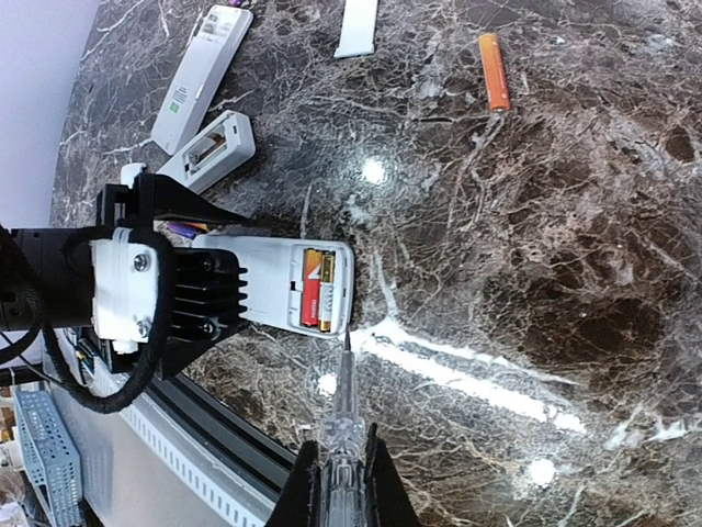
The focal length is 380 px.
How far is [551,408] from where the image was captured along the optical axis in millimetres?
155

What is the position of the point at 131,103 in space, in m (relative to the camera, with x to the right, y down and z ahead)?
(-0.246, -0.188, 0.366)

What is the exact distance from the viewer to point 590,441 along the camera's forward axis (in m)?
0.142

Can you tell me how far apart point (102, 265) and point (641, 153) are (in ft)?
0.809

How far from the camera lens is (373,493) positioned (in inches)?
2.65

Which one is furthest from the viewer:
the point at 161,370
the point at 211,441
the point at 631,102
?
the point at 211,441

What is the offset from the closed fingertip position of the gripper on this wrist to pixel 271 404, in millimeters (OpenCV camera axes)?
(-49, 47, 156)

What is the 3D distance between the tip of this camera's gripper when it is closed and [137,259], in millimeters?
103

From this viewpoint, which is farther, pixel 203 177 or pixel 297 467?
pixel 203 177

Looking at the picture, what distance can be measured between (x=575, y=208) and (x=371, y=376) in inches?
5.52

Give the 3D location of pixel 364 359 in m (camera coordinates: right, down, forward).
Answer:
(0.014, 0.054, 0.210)

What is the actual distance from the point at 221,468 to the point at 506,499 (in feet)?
0.752

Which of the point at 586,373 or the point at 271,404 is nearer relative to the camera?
the point at 586,373

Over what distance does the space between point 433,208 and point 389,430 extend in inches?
5.00

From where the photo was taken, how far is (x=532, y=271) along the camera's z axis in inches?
6.34

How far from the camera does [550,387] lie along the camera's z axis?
155 mm

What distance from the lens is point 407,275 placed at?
0.195 m

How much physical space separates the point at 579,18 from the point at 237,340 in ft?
0.981

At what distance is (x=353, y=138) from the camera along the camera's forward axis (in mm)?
211

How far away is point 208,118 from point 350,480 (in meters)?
0.290

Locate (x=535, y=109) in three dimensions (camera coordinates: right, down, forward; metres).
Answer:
(0.095, -0.076, 0.156)

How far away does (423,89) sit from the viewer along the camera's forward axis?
18.7cm

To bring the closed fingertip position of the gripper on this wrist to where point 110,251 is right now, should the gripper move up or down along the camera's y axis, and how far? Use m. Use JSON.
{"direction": "up", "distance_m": 0.057}

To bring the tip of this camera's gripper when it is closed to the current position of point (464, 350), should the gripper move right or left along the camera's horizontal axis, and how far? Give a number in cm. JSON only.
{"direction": "right", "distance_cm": 6.2}

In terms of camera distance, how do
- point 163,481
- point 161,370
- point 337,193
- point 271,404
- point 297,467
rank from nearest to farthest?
point 297,467, point 161,370, point 337,193, point 271,404, point 163,481

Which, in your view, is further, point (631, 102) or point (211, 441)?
point (211, 441)

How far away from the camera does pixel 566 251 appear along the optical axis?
0.499 ft
